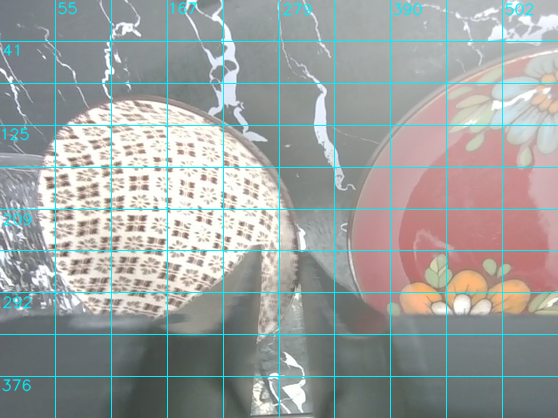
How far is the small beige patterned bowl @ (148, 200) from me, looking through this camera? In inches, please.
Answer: approx. 6.8 in
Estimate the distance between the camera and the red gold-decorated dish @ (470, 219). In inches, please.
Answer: approx. 6.3 in
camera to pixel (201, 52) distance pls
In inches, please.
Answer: approx. 6.5 in
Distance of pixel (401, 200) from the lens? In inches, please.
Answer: approx. 6.2 in
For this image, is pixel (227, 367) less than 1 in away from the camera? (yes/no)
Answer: no
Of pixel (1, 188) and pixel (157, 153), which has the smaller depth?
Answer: pixel (157, 153)
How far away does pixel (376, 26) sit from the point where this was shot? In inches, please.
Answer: approx. 5.7 in
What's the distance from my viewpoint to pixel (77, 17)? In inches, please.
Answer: approx. 6.8 in
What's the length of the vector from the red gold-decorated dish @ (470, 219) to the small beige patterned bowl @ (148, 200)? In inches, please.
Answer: approx. 6.2 in
